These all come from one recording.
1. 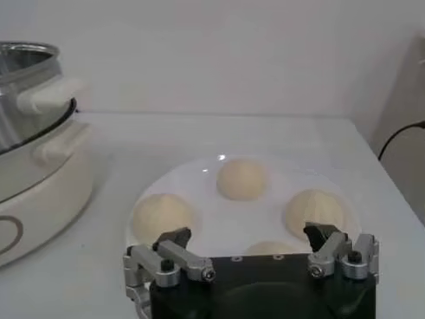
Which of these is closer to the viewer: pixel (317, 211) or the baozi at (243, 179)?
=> Pixel (317, 211)
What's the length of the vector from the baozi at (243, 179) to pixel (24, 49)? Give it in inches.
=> 15.6 in
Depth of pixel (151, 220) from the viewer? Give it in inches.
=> 15.4 in
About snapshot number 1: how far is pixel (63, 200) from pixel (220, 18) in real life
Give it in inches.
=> 18.7 in
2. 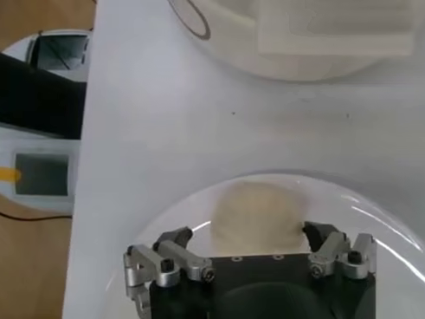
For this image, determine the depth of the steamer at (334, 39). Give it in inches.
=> 5.8 in
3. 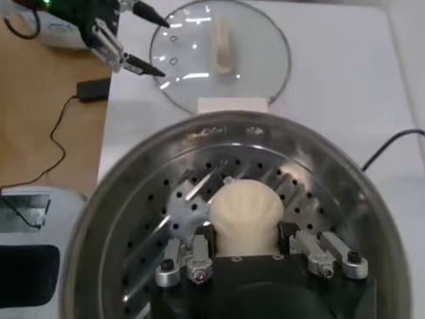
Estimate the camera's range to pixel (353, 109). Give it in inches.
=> 21.3 in
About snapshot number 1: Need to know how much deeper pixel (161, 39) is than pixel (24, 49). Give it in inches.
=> 8.2 in
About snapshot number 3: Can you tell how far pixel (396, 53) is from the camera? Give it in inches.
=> 23.2 in
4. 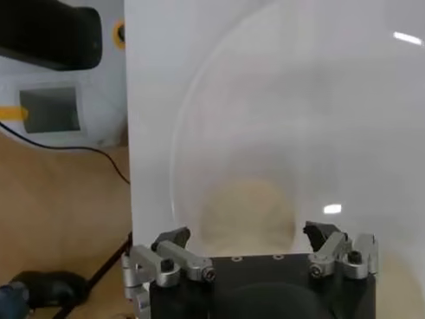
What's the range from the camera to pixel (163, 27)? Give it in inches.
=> 10.3 in
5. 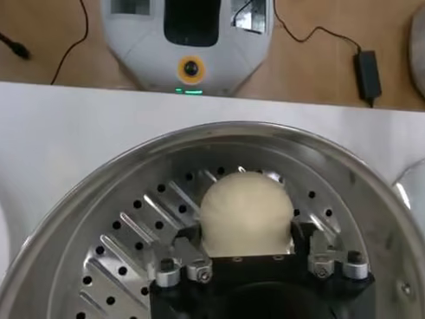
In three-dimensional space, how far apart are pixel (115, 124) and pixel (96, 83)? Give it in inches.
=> 32.1 in
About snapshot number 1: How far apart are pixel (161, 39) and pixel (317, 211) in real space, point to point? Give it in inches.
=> 20.4 in
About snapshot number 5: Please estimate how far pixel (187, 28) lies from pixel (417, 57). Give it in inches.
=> 42.6 in
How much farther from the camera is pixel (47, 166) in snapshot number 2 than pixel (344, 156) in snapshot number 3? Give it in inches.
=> 22.5 in
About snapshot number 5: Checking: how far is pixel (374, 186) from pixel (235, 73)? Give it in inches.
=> 32.2 in
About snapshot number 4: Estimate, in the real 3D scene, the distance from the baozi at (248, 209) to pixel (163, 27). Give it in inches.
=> 7.1 in
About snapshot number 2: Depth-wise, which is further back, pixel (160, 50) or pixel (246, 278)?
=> Pixel (160, 50)
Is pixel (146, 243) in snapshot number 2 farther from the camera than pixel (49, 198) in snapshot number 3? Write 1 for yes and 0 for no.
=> 0
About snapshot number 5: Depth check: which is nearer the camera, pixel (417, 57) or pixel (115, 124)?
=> Pixel (115, 124)
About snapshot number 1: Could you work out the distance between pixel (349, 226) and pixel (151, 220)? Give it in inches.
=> 10.6 in
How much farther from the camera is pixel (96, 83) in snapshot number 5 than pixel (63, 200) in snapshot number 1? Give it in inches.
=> 26.8 in
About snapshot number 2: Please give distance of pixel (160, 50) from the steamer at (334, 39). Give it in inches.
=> 8.0 in
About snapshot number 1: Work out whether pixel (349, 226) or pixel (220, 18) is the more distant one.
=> Pixel (220, 18)
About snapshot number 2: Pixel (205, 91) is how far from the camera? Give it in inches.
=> 11.5 in
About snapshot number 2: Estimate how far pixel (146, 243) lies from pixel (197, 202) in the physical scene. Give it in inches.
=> 2.2 in
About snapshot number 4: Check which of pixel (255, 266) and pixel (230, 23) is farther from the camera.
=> Pixel (230, 23)
